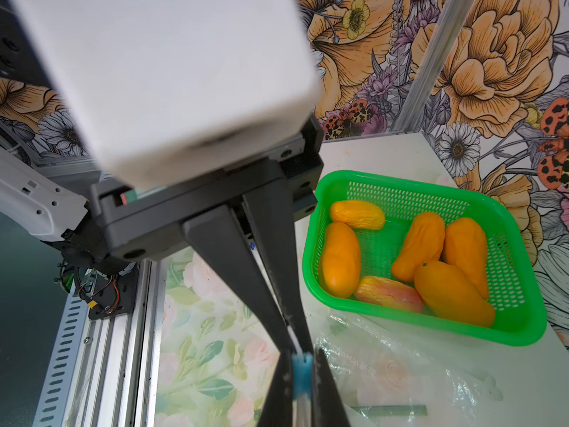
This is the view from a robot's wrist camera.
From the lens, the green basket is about 0.496 m away.
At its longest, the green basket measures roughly 0.374 m.
